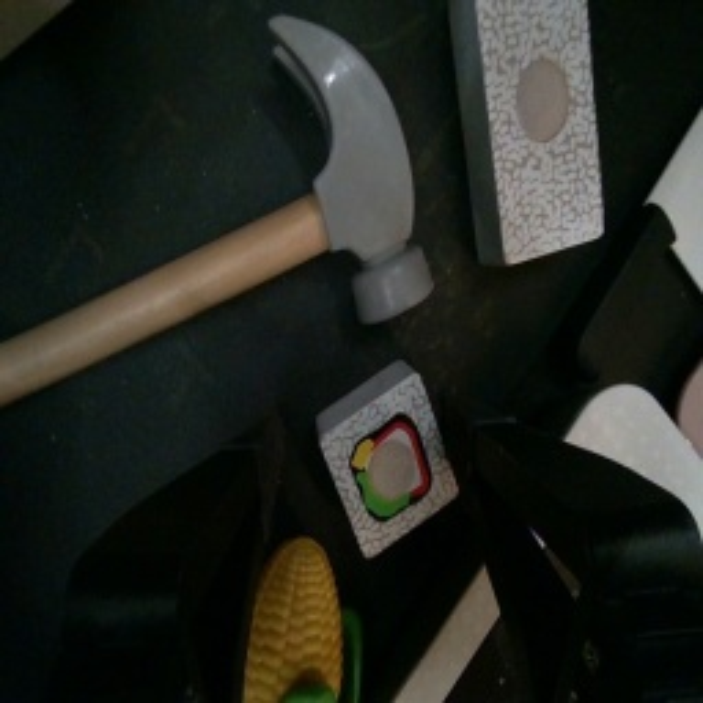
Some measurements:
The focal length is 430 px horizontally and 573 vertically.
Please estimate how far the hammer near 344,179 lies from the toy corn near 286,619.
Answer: It's about 103 mm.
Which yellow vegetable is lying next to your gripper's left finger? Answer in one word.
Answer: Corn
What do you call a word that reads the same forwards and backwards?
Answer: A palindrome
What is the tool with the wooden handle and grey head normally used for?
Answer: Driving and pulling nails
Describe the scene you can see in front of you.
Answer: Several toy-like objects lie on a dark surface, including a claw hammer, a yellow ear of corn and two speckled pieces with a round patch on each. The smaller speckled piece has a red, yellow and green design and sits between the dark fingers of the gripper. Other pale and dark items are partly visible on the right.
